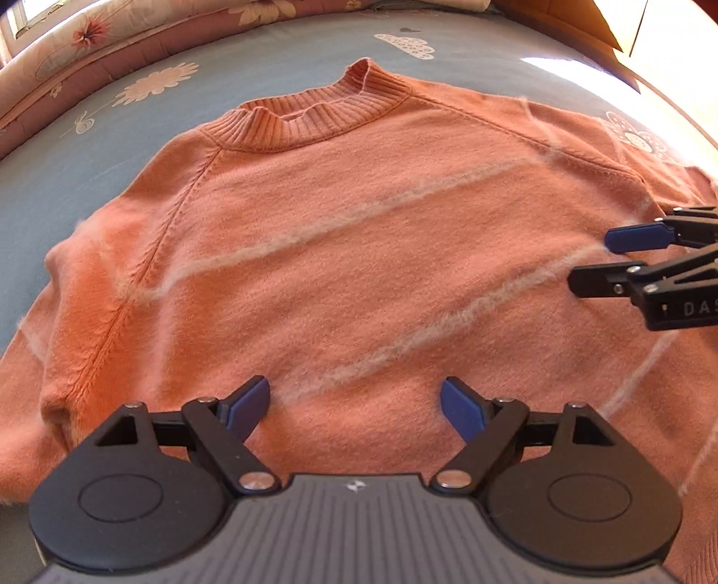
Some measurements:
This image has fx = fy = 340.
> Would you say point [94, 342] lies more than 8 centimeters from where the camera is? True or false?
True.
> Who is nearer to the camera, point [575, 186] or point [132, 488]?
Point [132, 488].
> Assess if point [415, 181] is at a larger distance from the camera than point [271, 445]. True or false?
True.
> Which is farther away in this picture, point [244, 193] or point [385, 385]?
Point [244, 193].
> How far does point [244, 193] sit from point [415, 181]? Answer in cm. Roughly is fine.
12 centimeters.
